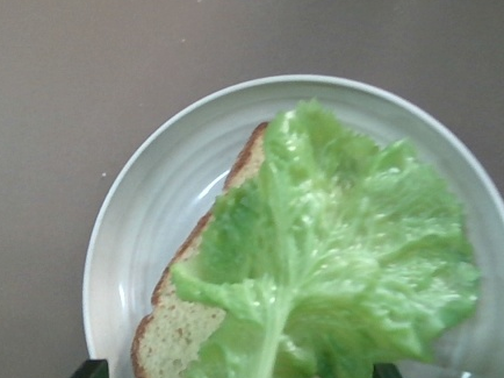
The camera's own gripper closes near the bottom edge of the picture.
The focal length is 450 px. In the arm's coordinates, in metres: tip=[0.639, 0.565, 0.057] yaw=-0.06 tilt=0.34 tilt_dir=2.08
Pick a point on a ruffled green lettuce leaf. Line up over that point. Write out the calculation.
Ruffled green lettuce leaf: pixel (331, 258)
Going straight down, the gripper lands at: (248, 369)
Offset right in the image ≈ 0.033 m
Offset up in the image ≈ 0.041 m
Image right, in the arm's axes = (cos(yaw), sin(yaw)) = (cos(-0.06), sin(-0.06)) = (0.998, -0.060)
Image up, in the arm's axes = (-sin(yaw), cos(yaw)) = (0.060, 0.998)
Move = offset right × image right + offset up × image up = 0.033 × (0.998, -0.060) + 0.041 × (0.060, 0.998) = (0.035, 0.039) m
Goal = tip + move = (0.639, 0.565) + (0.035, 0.039) = (0.674, 0.604) m
Distance to move = √(0.035² + 0.039²) = 0.052 m
Already lined up (within 0.02 m)? 0.052 ≥ 0.02, so no
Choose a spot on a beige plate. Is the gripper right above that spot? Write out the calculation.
Beige plate: pixel (129, 256)
Going straight down, the gripper lands at: (248, 369)
Offset right in the image ≈ -0.073 m
Offset up in the image ≈ 0.047 m
Image right, in the arm's axes = (cos(yaw), sin(yaw)) = (cos(-0.06), sin(-0.06)) = (0.998, -0.060)
Image up, in the arm's axes = (-sin(yaw), cos(yaw)) = (0.060, 0.998)
Move = offset right × image right + offset up × image up = -0.073 × (0.998, -0.060) + 0.047 × (0.060, 0.998) = (-0.070, 0.051) m
Goal = tip + move = (0.639, 0.565) + (-0.070, 0.051) = (0.569, 0.616) m
Distance to move = √((-0.070)² + 0.051²) = 0.087 m
Lined up (within 0.02 m)? 0.087 ≥ 0.02, so no
